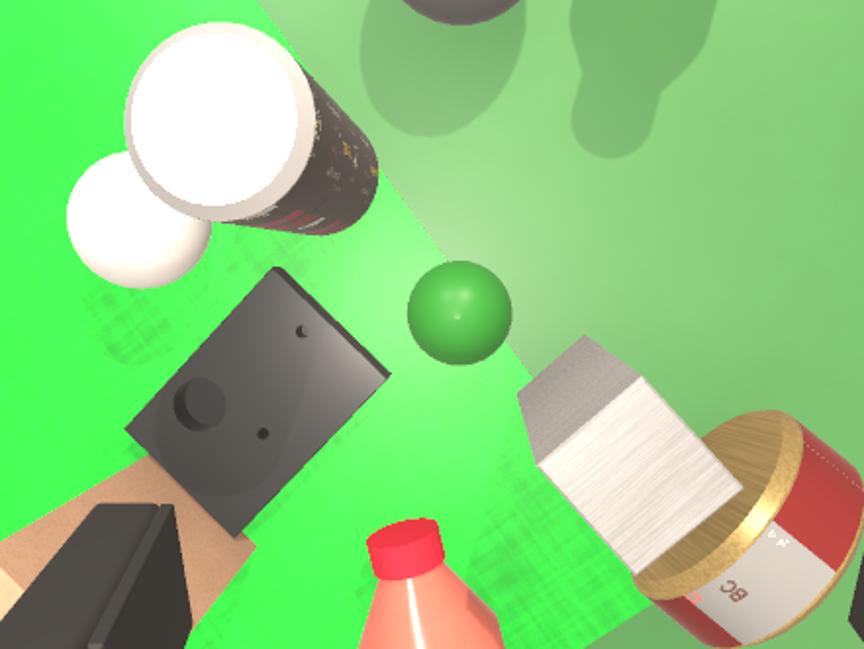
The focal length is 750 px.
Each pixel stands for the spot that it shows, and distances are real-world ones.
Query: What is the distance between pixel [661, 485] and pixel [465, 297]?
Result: 10.5 cm.
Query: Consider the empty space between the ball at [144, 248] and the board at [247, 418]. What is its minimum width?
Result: 2.4 cm.
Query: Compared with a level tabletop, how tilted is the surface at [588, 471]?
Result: 0 deg.
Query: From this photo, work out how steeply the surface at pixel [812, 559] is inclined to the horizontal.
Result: 11 deg.
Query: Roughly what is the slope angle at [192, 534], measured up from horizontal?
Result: 90 deg.
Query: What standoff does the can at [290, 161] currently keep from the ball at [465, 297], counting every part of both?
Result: 3.7 cm.
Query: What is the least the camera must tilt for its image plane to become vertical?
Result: 84 deg.
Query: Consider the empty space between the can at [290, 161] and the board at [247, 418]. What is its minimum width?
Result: 1.7 cm.
